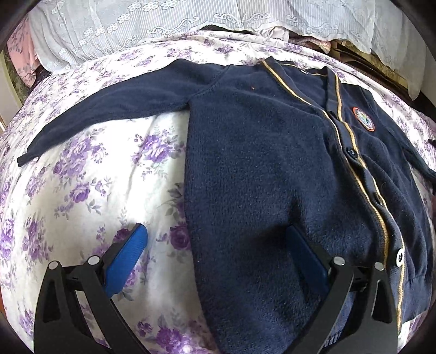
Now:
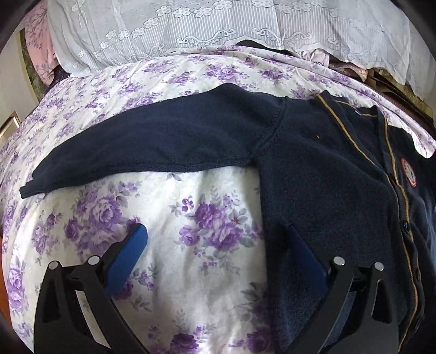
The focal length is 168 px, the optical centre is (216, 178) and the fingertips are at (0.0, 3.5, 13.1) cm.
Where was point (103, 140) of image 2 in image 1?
[83, 109]
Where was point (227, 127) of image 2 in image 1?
[174, 88]
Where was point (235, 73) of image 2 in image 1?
[191, 52]
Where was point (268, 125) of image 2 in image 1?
[207, 83]
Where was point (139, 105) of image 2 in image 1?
[111, 84]
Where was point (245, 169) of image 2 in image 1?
[183, 112]
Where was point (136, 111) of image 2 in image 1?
[108, 88]
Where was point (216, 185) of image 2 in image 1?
[159, 124]
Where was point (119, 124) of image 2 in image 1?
[96, 97]
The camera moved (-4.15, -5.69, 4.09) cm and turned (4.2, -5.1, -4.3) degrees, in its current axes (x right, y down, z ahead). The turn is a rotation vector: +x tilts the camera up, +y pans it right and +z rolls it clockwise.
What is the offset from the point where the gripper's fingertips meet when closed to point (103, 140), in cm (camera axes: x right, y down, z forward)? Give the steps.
In image 1: (83, 109)
Lens distortion: too large to triangulate
Estimated depth ≈ 14.7 cm
Right of the camera ≈ -12.2 cm
Down from the camera ≈ -4.0 cm
Offset = (right, down, depth) - fingertips = (-12.2, -4.0, 14.7) - (0.0, 3.5, 13.1) = (-12.2, -7.5, 1.6) cm
Would closing now pinch that exact spot? no
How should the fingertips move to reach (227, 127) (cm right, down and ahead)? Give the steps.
In image 1: (174, 88)
Lens distortion: too large to triangulate
Estimated depth ≈ 16.6 cm
Right of the camera ≈ 1.2 cm
Down from the camera ≈ -5.2 cm
Offset = (right, down, depth) - fingertips = (1.2, -5.2, 16.6) - (0.0, 3.5, 13.1) = (1.2, -8.7, 3.5) cm
Would closing now pinch that exact spot? no
